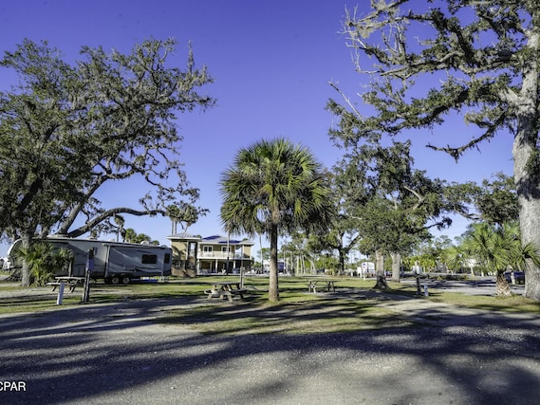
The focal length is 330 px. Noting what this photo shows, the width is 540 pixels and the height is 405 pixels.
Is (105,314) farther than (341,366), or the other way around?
(105,314)

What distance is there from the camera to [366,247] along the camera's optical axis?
2467cm

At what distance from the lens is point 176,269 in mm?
45309

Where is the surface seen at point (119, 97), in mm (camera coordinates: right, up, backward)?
(-8294, 5788, -17695)

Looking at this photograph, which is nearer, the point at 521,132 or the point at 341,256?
the point at 521,132

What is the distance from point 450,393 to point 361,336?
324 centimetres

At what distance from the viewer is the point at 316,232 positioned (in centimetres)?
1345

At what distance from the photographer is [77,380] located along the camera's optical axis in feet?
13.0

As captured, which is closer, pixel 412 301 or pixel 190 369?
pixel 190 369

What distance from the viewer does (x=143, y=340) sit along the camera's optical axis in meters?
6.24

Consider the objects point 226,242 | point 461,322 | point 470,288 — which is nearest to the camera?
point 461,322

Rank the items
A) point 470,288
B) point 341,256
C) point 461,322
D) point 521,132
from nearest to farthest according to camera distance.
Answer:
1. point 461,322
2. point 521,132
3. point 470,288
4. point 341,256

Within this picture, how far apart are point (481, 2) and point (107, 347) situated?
17168 millimetres

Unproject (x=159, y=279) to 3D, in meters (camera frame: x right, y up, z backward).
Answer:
(-10.84, -7.56, -31.80)

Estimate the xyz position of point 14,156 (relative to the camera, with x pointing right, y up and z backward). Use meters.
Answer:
(-9.03, 1.65, -11.29)

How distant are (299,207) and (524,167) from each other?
9.65 meters

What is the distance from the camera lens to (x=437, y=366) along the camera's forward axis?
4571 millimetres

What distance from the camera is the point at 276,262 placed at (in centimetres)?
1273

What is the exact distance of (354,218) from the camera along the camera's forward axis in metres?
27.6

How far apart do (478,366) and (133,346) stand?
17.9 ft

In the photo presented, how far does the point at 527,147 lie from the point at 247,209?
1209 centimetres

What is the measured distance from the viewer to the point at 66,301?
13.3m

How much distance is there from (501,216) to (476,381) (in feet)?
86.5
